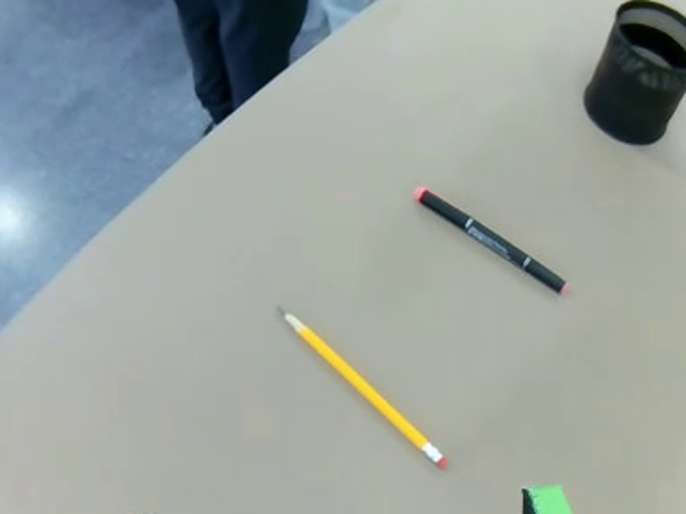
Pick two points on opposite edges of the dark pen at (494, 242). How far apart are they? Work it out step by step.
Physical span ≈ 13.2 cm
Edges: (419, 192), (563, 289)
Span in pixels = sqrt((563 - 419)^2 + (289 - 192)^2) = 174 px
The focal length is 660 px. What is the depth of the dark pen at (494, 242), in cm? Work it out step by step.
Depth = focal length * physical span / span in pixels = 660 * 13.2 / 174 = 50.1 cm
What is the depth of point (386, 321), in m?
0.47
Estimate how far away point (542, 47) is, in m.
0.56
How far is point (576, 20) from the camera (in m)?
0.57
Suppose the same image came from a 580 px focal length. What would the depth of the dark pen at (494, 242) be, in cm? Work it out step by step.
Depth = focal length * physical span / span in pixels = 580 * 13.2 / 174 = 44.0 cm
